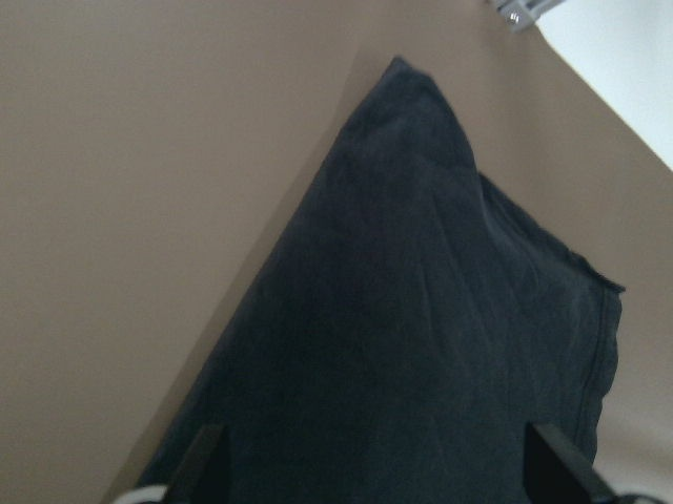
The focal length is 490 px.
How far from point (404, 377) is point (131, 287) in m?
0.17

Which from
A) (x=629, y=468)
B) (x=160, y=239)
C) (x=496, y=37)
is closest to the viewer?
(x=160, y=239)

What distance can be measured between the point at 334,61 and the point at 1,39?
217mm

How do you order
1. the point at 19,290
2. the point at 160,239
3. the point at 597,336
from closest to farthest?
the point at 19,290 < the point at 160,239 < the point at 597,336

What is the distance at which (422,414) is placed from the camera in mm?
311

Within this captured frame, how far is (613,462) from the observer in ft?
1.27

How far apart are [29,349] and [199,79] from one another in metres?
0.19

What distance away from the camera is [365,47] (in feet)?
1.30

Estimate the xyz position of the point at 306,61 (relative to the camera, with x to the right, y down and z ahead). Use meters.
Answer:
(-0.023, -0.144, 0.367)

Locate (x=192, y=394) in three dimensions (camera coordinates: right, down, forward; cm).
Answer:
(-7.4, 7.2, 25.2)

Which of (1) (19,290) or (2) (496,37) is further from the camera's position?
(2) (496,37)

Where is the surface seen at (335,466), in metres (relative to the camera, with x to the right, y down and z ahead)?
(0.000, 0.119, 0.273)

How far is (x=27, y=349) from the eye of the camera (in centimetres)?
23.0

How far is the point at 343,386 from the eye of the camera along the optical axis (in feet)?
0.96

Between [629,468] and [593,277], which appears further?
[593,277]

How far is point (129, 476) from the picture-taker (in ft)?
0.76

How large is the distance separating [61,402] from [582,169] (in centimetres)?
48.6

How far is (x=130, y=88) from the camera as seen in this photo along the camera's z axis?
0.972 ft

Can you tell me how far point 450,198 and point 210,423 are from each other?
0.779 feet

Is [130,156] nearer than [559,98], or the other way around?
[130,156]

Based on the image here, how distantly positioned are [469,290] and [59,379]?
267mm

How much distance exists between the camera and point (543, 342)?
392mm

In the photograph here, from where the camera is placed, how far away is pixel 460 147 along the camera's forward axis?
1.297ft
